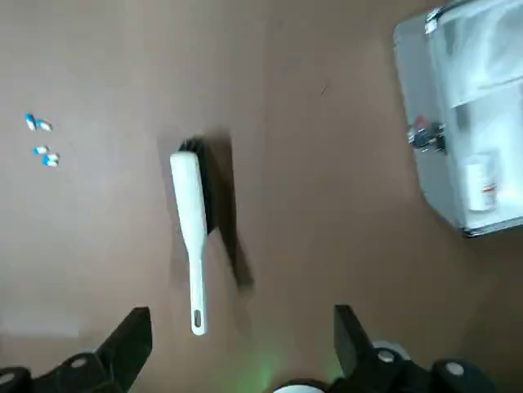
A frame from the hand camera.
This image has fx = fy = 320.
- Estimate how far the brush seen at column 188, row 161 sits to the left or right of the gripper tips. Give it in millimetres.
- left: 91mm
- quick check: the handle seen at column 198, row 310 left or right of the tool tip
- left
- Tool tip moves 490mm along its heading. Still short of the handle seen at column 198, row 310 afterwards? Reply YES or NO.
- NO
- By how much should the gripper move forward to bring its tips level with the brush seen at column 188, row 161? Give it in millimetres.
- 274mm
- Work out whether, in its camera frame, the gripper shifts up or down to point straight at the brush seen at column 188, row 161.
- up
